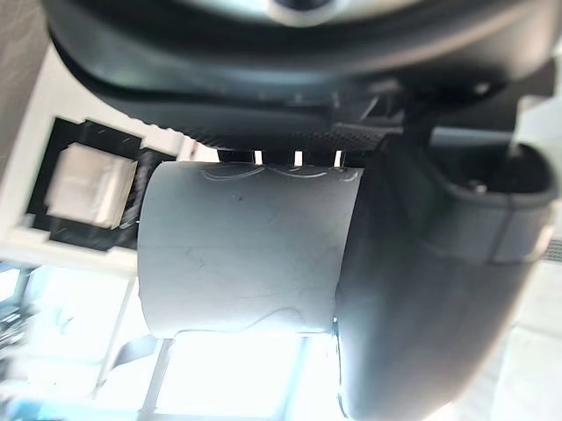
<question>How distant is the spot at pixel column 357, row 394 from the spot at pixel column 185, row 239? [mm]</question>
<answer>63 mm</answer>
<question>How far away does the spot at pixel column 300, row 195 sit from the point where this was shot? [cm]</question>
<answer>8 cm</answer>
